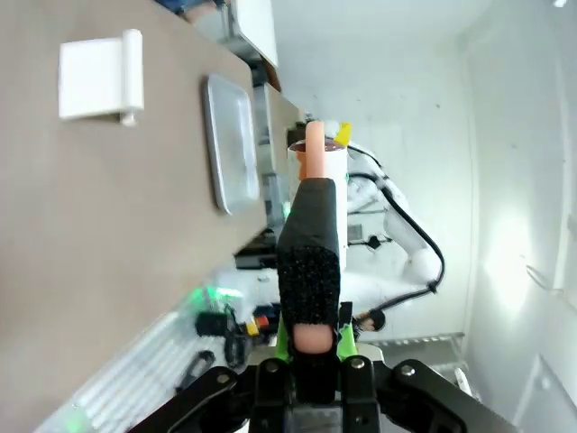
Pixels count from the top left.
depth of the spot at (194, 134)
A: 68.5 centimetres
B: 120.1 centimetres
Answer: A
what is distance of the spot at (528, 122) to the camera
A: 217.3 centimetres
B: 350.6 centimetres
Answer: A
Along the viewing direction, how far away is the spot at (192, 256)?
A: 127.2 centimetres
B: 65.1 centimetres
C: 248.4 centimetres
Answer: B
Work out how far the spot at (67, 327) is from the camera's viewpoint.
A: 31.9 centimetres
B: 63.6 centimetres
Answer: A
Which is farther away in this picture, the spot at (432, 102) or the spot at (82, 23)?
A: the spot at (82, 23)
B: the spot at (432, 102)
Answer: B
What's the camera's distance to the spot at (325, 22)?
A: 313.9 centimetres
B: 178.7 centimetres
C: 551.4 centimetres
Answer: A
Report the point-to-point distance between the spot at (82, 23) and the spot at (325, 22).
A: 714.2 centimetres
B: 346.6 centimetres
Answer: B
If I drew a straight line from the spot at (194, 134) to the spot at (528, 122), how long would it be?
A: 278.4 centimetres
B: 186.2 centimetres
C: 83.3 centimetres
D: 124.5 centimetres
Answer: A
